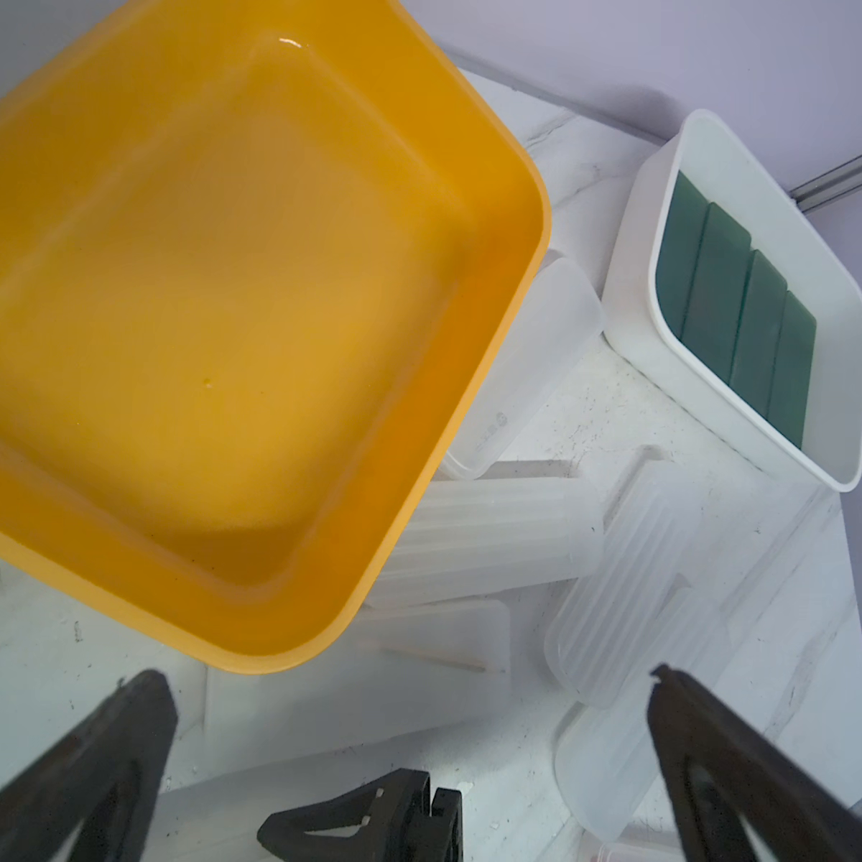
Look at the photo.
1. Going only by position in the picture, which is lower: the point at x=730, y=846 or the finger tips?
The point at x=730, y=846.
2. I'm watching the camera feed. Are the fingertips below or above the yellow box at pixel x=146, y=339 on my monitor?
Below.
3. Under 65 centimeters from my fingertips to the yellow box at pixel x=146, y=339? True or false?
True.
